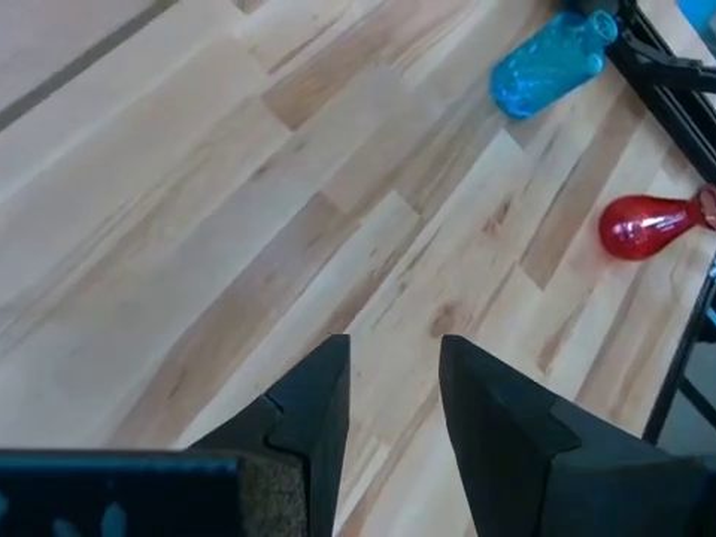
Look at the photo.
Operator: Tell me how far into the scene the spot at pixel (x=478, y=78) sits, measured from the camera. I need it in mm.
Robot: around 476 mm
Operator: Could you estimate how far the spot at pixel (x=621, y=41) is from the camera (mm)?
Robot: around 552 mm
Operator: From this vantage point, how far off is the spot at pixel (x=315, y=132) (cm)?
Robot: around 39.1 cm
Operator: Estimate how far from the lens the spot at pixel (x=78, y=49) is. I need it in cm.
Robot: around 18.8 cm
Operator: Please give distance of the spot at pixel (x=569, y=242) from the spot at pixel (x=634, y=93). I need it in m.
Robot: around 0.240 m
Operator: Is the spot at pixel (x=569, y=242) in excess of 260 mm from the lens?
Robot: yes
